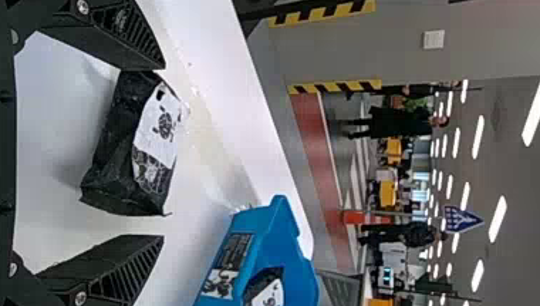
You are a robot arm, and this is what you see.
**Is the spot at pixel 287,172 more than 0.3 metres from where the picture was taken? Answer yes or no.**
Yes

**Figure out whether the packet at pixel 137,150 or the spot at pixel 498,271 is nearer the camera.**
The packet at pixel 137,150

**Guess how far the spot at pixel 348,160 is from the lens.**
5.49 metres

**What's the depth of the spot at pixel 402,17 in this frame?**
2.05 metres

**Which lies at the greater depth: the spot at pixel 199,46 or the spot at pixel 331,16?**
The spot at pixel 331,16

**Estimate how far from the lens the spot at pixel 255,114 is.**
0.53 metres

**how far away is the spot at pixel 255,114 from the packet at pixel 137,150**
0.31 metres

**Can you estimate how far the spot at pixel 348,160 is from the spot at pixel 498,271?**
3.20 metres

